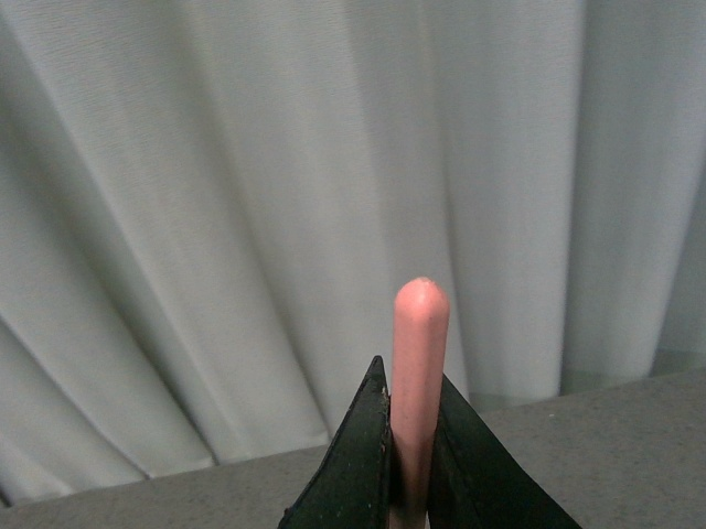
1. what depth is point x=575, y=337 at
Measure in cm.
The depth is 54.0cm.
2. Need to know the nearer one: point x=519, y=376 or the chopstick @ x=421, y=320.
The chopstick @ x=421, y=320 is the nearer one.
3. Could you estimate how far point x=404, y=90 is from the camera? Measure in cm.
I'd say 30.9cm.
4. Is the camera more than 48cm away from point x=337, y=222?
No.
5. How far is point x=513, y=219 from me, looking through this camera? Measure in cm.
I'd estimate 39.2cm.
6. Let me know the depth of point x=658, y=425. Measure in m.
Its depth is about 0.457m.
